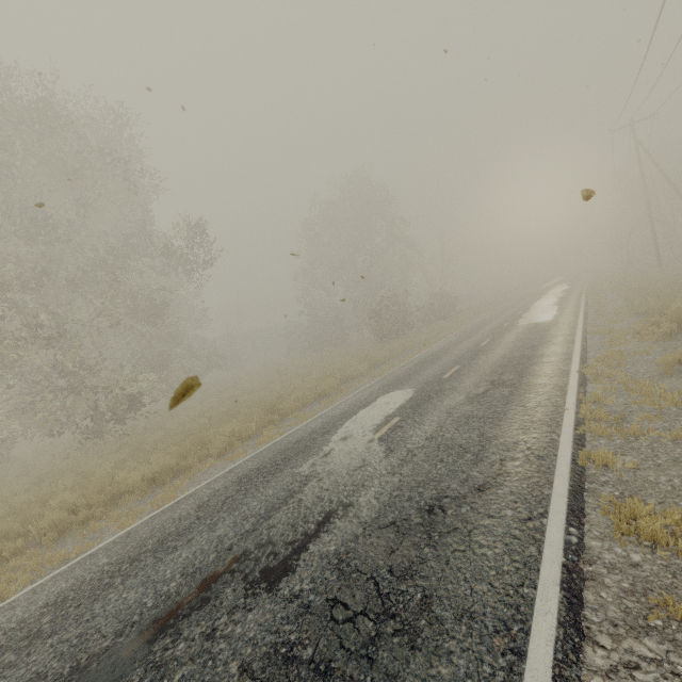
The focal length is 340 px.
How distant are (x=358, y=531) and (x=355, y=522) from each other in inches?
8.1

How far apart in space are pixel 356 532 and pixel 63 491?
9317 mm

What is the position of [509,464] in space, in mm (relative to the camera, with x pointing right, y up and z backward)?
(2622, -1910, -5293)

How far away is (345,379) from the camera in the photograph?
17.6 meters

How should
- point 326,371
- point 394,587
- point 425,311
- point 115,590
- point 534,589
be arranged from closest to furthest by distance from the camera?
point 534,589 → point 394,587 → point 115,590 → point 326,371 → point 425,311

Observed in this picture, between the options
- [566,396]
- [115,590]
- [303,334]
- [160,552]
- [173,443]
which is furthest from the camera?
[303,334]

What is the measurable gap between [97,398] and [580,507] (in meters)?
17.1

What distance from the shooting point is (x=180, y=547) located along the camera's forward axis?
537 centimetres

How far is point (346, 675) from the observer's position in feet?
9.16

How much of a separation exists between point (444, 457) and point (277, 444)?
5058 millimetres

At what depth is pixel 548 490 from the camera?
4.48 meters

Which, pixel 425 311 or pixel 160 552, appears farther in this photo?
pixel 425 311

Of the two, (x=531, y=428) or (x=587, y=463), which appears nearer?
(x=587, y=463)

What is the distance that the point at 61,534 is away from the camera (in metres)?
7.88

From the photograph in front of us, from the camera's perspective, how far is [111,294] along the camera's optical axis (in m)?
14.7

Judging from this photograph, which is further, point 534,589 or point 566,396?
point 566,396

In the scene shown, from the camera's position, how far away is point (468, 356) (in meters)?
13.8

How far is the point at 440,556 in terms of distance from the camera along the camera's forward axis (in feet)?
12.4

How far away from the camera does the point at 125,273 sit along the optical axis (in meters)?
15.9

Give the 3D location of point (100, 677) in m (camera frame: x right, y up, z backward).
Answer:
(-2.36, -3.30, -3.35)

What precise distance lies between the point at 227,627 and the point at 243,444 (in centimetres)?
772

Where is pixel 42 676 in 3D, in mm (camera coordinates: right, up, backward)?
(-3130, -3509, -3570)
